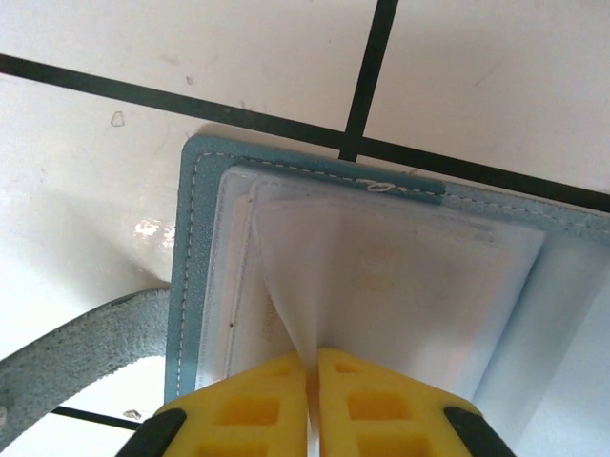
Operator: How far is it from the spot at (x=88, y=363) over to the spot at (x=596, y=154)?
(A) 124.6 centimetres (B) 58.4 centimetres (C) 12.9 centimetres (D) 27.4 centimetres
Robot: C
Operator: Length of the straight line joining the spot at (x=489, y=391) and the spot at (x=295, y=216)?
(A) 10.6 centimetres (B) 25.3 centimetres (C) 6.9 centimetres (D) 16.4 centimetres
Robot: C
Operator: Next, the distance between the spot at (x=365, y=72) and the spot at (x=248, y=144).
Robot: 2.9 centimetres
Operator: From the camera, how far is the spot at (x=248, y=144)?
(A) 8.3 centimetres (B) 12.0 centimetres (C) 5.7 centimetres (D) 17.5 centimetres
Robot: A
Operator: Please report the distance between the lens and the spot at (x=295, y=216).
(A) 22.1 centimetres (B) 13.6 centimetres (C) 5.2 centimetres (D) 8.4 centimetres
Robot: D
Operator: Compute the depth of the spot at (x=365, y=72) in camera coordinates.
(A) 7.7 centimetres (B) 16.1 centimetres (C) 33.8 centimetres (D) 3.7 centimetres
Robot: A
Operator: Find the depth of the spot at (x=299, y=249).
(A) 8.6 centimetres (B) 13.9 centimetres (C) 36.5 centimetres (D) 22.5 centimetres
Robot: A
